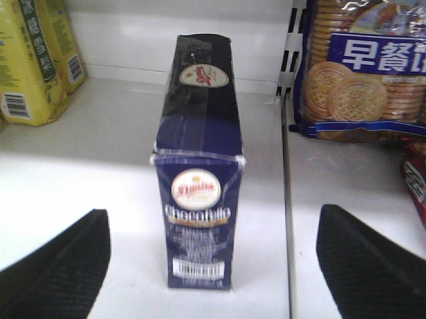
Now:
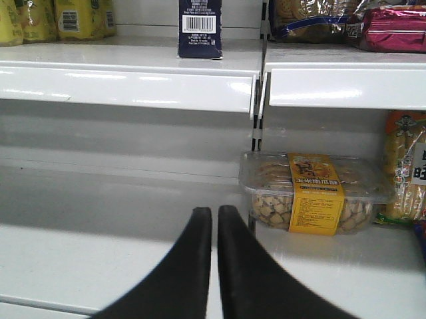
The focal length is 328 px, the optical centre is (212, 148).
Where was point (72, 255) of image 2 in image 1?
out of view
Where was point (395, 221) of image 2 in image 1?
hidden
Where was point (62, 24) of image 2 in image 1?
[7, 108]
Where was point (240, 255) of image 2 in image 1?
on the gripper
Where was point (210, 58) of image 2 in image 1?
[215, 289]
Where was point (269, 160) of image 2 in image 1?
hidden
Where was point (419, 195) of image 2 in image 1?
out of view
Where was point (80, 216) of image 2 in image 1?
hidden
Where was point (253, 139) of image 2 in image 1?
hidden
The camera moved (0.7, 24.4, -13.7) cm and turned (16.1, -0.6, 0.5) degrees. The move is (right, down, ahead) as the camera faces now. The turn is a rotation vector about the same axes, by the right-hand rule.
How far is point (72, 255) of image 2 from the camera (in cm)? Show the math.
Match in image 1: out of view, so can't triangulate
Estimated depth: about 50.5 cm
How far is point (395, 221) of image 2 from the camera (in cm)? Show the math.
Match in image 1: hidden, so can't triangulate
Estimated depth: about 56.3 cm
